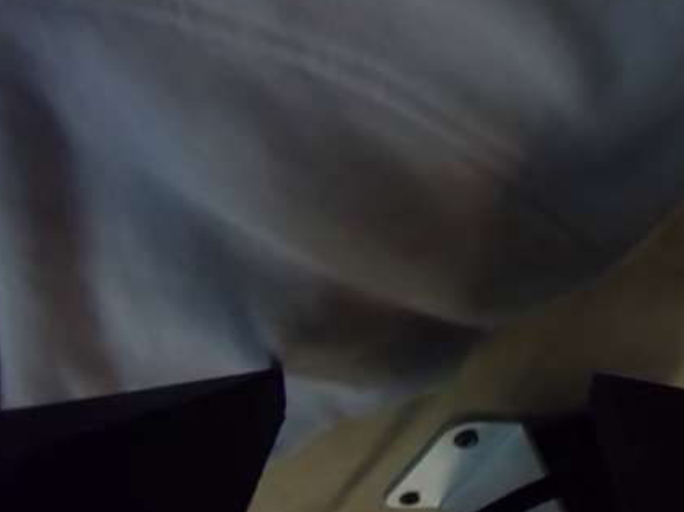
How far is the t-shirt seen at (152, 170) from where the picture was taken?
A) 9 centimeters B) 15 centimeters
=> A
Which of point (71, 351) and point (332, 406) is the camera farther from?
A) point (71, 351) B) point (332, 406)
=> B
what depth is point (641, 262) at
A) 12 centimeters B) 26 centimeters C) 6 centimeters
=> A
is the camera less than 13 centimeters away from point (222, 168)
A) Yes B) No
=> A
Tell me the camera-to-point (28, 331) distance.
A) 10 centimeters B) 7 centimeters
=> A
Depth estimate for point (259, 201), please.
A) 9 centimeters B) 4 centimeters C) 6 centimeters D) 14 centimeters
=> A
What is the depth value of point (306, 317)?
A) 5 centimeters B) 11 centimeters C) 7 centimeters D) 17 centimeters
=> B
